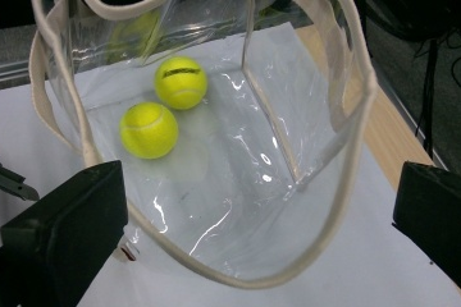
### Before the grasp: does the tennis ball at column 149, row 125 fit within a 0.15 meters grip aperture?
yes

